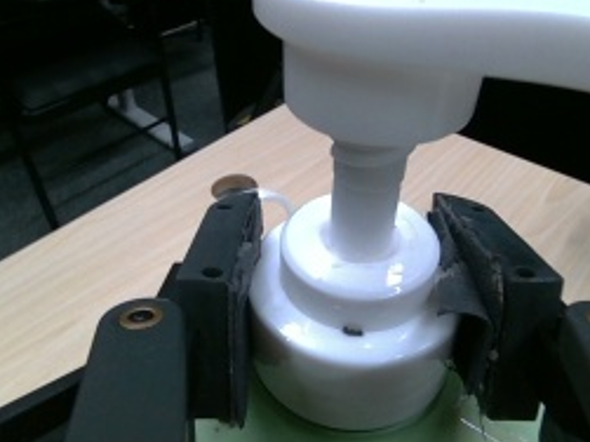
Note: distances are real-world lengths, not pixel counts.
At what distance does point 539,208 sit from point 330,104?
512 millimetres

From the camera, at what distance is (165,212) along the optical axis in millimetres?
523

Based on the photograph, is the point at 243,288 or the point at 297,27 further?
the point at 243,288

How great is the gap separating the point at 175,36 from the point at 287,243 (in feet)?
8.883

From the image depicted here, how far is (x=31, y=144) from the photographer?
183.1 centimetres

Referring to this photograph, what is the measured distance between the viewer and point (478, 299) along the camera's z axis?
8.5cm

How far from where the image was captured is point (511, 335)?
0.078 m

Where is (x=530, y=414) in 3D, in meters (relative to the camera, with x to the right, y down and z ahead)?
(0.039, 0.032, 0.084)

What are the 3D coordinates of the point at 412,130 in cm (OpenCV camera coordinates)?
(1.5, -1.1, 6.3)

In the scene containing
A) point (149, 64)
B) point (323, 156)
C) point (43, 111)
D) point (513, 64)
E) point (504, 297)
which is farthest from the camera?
point (149, 64)

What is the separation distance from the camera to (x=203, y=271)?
79 mm

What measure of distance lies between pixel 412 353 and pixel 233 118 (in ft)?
5.506

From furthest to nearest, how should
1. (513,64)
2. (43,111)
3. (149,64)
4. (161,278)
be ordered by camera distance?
1. (149,64)
2. (43,111)
3. (161,278)
4. (513,64)

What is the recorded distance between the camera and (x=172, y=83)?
85.82 inches

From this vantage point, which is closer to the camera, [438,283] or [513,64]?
[513,64]

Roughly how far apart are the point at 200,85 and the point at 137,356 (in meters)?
2.219

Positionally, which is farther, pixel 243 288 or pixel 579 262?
pixel 579 262

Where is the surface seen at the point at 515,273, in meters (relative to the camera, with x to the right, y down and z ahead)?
(0.034, 0.008, 0.078)

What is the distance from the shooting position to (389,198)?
78 mm

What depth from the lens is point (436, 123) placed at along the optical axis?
0.207 ft

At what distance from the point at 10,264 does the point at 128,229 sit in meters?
0.107

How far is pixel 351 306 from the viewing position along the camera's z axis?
0.268ft
